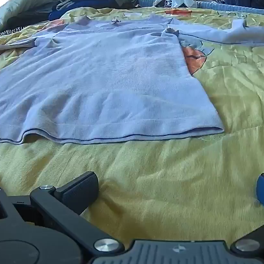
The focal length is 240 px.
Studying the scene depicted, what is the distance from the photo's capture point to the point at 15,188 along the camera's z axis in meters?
0.154

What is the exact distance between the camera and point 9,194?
15.0cm

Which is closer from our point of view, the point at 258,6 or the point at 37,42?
the point at 37,42

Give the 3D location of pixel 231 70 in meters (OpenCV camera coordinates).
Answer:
(0.125, -0.079, 0.279)

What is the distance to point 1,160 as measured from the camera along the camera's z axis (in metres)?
0.180

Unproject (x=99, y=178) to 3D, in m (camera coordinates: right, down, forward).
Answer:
(-0.023, 0.031, 0.159)

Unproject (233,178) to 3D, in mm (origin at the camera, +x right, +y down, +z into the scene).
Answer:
(64, 31, 143)

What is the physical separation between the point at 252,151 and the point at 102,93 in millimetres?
154

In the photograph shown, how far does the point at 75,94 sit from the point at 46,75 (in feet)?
0.306

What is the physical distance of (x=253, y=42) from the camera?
360 millimetres

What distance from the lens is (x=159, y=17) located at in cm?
55.3

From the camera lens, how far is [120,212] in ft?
0.442

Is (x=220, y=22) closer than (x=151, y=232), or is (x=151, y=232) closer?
(x=151, y=232)

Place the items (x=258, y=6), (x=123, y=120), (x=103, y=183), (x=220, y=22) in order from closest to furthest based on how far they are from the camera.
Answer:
1. (x=103, y=183)
2. (x=123, y=120)
3. (x=220, y=22)
4. (x=258, y=6)

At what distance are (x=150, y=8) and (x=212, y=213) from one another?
830 mm

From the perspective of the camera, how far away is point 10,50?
43.0cm

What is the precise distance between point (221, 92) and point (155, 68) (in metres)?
0.091

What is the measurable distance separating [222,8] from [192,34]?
1.936 feet

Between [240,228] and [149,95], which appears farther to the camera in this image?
[149,95]

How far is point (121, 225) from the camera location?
128 millimetres

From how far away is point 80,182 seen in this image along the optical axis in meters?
0.118

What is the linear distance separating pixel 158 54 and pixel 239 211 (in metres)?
0.262

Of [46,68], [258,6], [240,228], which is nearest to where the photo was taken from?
[240,228]
